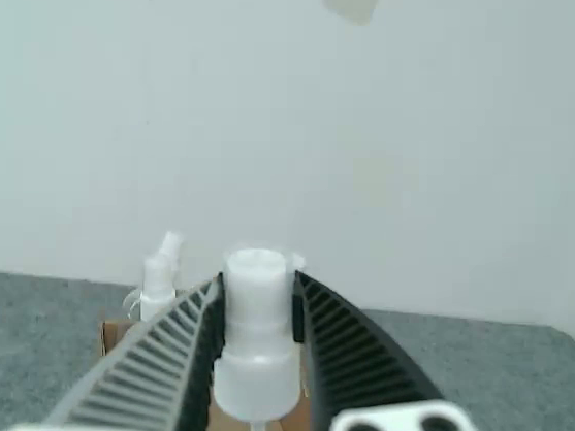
camera depth of the point at 41,226: 22.1 inches
camera depth of the point at 433,426: 2.9 inches
camera depth of the point at 66,57: 18.7 inches
camera depth of the point at 565,396: 24.5 inches
camera depth of the point at 254,22: 19.4 inches
camera depth of the point at 326,187: 24.2 inches
distance camera to the point at 517,170: 25.8 inches
distance from the point at 254,22 to the point at 517,170: 16.5 inches
